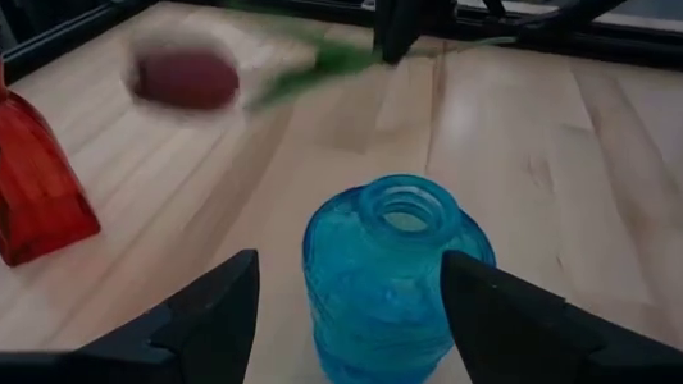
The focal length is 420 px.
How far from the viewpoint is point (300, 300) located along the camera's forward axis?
0.221m

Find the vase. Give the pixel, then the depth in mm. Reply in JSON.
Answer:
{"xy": [397, 284], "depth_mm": 147}

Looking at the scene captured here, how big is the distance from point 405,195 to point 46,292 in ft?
0.644

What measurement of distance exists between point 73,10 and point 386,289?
2.193 metres

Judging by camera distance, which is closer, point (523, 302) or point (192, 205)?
point (523, 302)

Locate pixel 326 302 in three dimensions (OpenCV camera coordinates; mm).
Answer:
(-6, 41, 154)

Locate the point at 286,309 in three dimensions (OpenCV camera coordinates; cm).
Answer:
(-2.9, 6.2, 21.6)

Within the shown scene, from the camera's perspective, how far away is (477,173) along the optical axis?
315 mm

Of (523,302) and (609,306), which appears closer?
(523,302)

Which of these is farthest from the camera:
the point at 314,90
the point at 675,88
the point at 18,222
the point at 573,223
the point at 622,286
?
the point at 675,88

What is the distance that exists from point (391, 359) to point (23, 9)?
7.628 ft

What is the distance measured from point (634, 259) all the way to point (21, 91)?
19.75 inches

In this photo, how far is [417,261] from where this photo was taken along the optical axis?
149 millimetres

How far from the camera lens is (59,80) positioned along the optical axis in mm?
382

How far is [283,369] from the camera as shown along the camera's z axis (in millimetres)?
192

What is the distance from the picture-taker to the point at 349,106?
1.234ft

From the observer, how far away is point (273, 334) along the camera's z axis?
20.4cm

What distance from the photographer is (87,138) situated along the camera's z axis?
314mm
